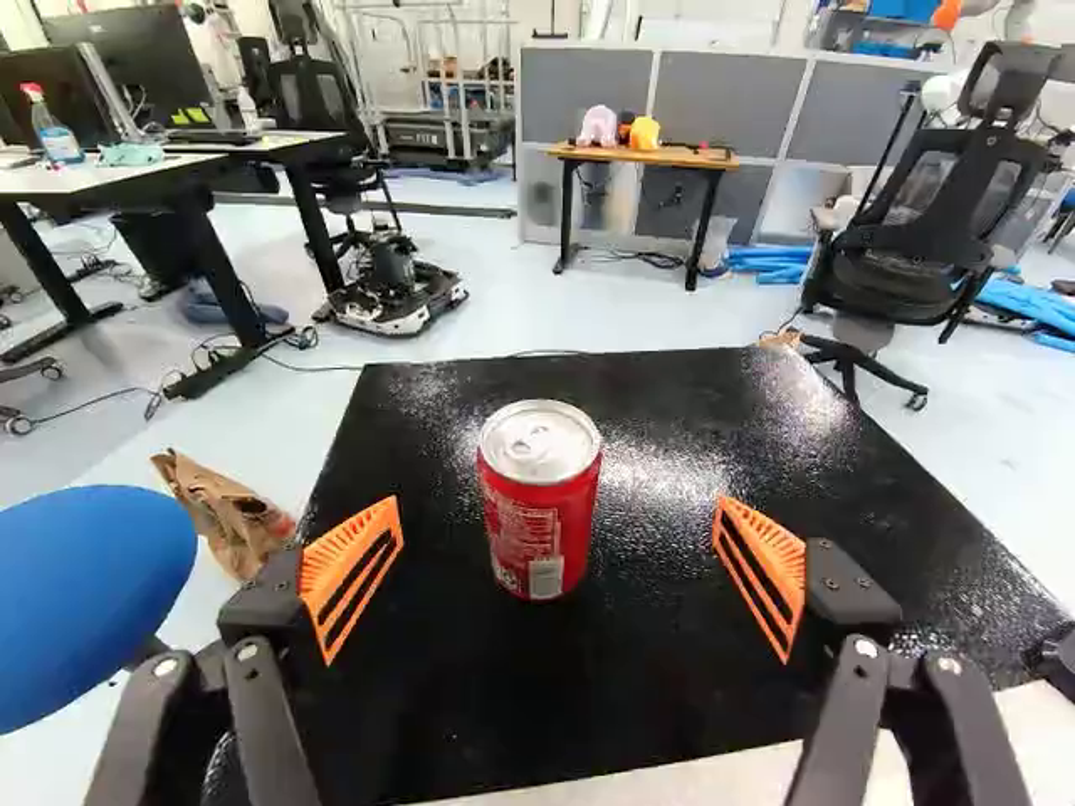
the red can width estimate = 4.9 centimeters.
shallower of the red can and the brown bag at (244, 528) = The red can.
the red can at (540, 445)–the brown bag at (244, 528) distance = 97.2 centimeters.
